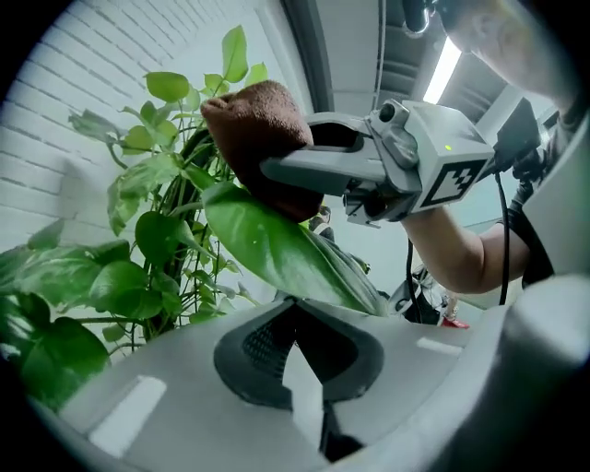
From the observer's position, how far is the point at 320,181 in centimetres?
11.5

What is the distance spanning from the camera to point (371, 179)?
10.4 centimetres

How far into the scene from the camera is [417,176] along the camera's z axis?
3.89 inches

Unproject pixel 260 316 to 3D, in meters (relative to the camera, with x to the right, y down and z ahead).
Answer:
(-0.018, 0.042, 0.064)

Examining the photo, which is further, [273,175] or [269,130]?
[273,175]

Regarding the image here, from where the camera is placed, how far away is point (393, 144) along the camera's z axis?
4.01 inches

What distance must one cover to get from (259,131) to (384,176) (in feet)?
0.354

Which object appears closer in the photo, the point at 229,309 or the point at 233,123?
the point at 233,123

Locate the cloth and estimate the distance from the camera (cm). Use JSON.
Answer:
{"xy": [258, 114], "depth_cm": 7.7}

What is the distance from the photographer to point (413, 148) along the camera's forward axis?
9.6 centimetres

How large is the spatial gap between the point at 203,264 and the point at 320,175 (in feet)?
1.263

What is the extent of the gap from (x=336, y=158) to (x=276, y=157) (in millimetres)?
51

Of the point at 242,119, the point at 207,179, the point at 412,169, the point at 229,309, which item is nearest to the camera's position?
the point at 242,119

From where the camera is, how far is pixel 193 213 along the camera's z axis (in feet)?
0.966

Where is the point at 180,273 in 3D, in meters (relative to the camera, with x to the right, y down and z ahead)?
(-0.287, 0.098, 0.282)

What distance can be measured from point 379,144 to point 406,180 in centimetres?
4.4

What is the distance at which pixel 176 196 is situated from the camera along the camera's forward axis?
0.252m

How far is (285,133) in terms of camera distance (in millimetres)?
97
